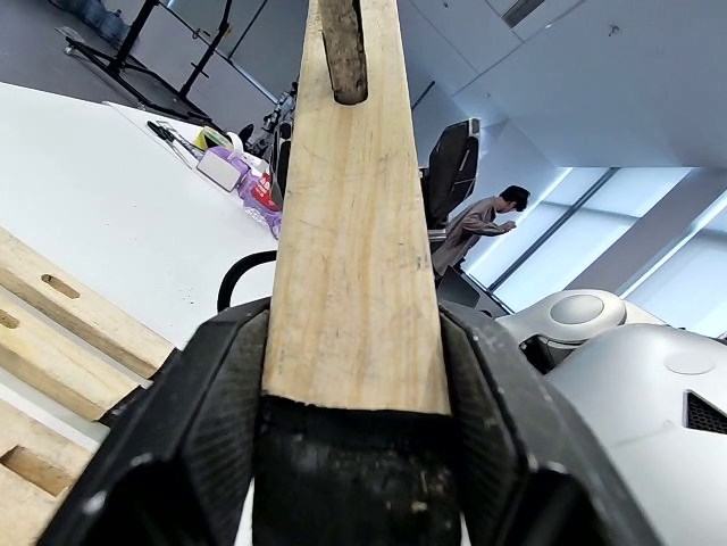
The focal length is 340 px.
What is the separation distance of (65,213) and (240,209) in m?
0.47

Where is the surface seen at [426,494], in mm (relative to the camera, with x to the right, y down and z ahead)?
(12, 40, 68)

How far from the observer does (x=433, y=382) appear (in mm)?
74

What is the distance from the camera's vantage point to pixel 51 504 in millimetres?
179

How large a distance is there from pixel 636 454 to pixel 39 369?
358 mm

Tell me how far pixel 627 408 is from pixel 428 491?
0.509 feet

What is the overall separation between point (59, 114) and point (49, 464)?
0.65 meters

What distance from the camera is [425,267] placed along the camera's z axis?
88 millimetres

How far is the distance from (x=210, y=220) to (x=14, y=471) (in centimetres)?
57.3

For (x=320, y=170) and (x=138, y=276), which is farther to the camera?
(x=138, y=276)

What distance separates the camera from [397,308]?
0.271 feet

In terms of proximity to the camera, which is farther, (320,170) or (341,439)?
(320,170)

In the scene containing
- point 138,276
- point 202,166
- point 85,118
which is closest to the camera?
point 138,276

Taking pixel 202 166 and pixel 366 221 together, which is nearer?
pixel 366 221

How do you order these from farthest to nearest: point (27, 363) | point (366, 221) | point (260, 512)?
point (27, 363)
point (366, 221)
point (260, 512)

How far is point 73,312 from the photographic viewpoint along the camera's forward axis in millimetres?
297

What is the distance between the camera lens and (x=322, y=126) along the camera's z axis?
0.375ft

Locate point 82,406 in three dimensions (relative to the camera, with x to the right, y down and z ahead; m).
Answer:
(-0.205, 0.084, 0.250)

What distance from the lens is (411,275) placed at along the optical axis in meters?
0.09

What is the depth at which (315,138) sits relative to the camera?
113mm

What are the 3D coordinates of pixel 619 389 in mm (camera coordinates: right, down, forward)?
(133, 51, 179)

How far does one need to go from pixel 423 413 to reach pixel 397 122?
92mm

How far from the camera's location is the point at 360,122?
0.376ft
